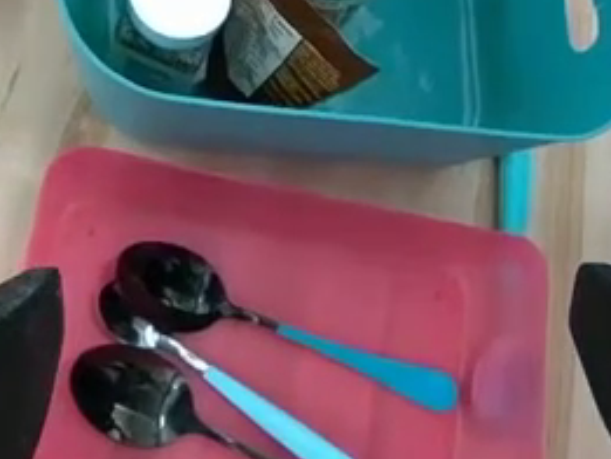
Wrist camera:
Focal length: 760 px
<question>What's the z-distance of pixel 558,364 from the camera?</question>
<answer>18.4 inches</answer>
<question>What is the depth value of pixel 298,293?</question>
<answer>16.5 inches</answer>
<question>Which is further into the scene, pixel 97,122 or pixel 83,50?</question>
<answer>pixel 97,122</answer>
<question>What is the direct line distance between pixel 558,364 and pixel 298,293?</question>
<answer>6.5 inches</answer>
